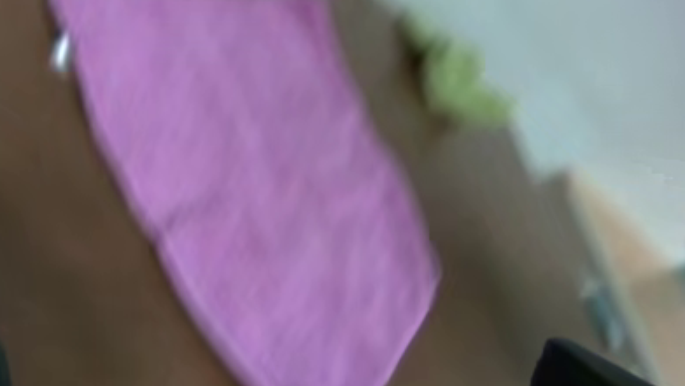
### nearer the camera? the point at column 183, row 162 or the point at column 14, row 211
point at column 14, row 211

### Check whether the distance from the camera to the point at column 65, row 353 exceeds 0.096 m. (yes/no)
Yes.

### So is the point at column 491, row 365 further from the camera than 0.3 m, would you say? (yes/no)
Yes.

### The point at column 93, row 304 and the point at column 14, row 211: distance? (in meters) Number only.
0.050

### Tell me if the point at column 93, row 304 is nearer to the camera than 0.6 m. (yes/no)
Yes.

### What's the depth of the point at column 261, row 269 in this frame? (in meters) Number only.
0.327

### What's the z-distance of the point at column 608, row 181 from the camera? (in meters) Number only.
1.488

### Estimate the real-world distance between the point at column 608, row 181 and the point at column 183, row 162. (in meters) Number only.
1.391

